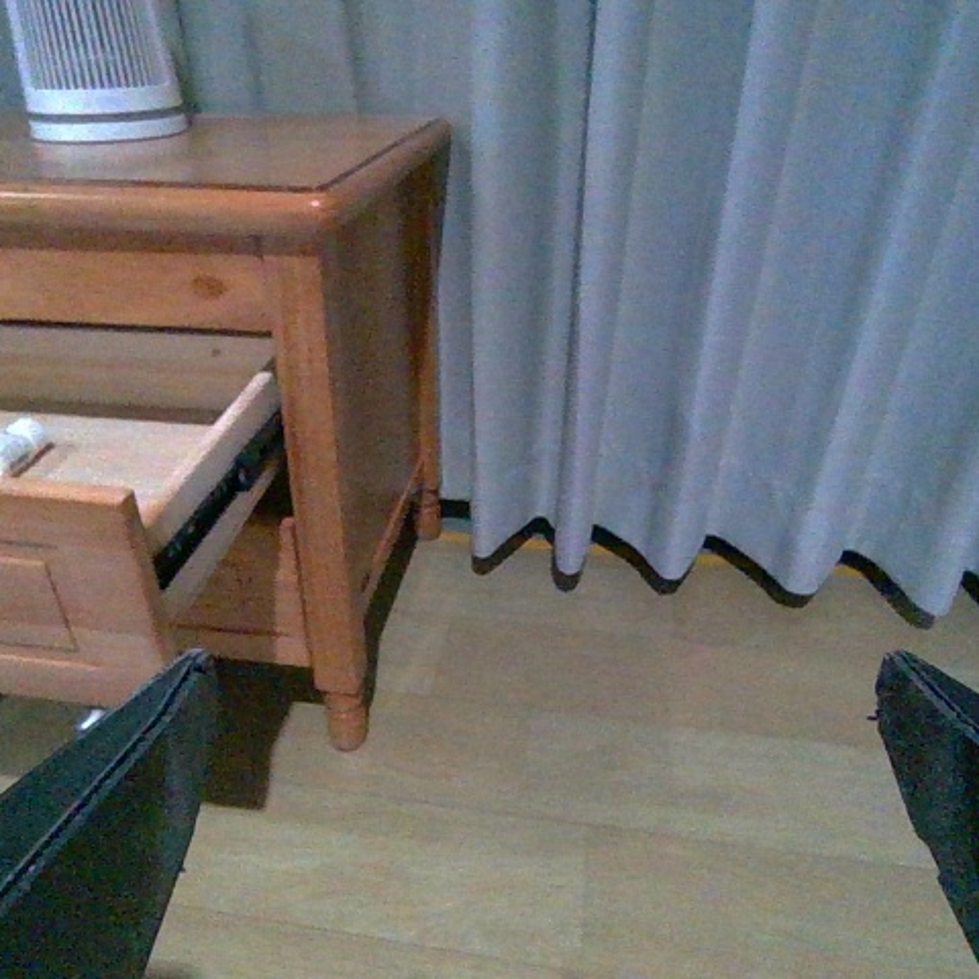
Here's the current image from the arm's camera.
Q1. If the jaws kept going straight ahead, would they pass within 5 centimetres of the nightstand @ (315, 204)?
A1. no

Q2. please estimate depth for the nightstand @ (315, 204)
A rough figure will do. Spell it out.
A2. forty-seven centimetres

